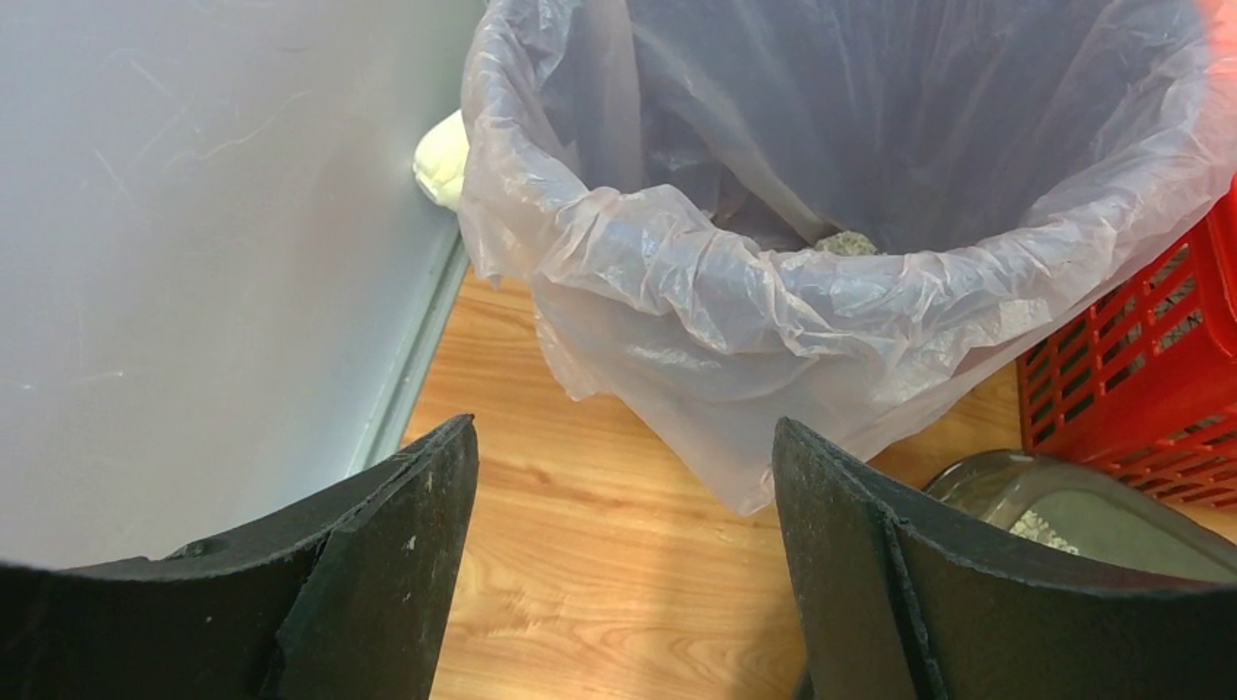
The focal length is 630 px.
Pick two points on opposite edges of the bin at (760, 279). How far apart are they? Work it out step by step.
Actual span ≈ 20.0 cm
Opposite edges: (471, 257), (1156, 257)
Span in the image = 1156 − 471 = 685 px
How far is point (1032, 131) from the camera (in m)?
0.274
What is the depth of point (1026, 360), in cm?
41.8
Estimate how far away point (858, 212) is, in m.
0.417
